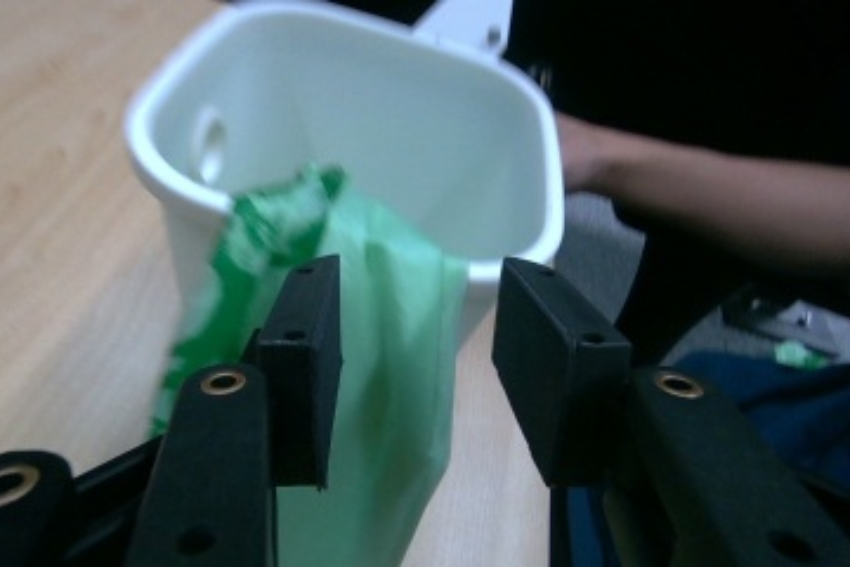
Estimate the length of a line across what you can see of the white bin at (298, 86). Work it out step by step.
Physical span: about 13.4 cm
Opposite edges: (127, 138), (561, 190)
Span in the image = sqrt((561 - 127)^2 + (190 - 138)^2) = 437 px
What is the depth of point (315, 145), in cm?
24.1
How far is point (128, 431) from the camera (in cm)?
23.8
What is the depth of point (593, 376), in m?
0.07
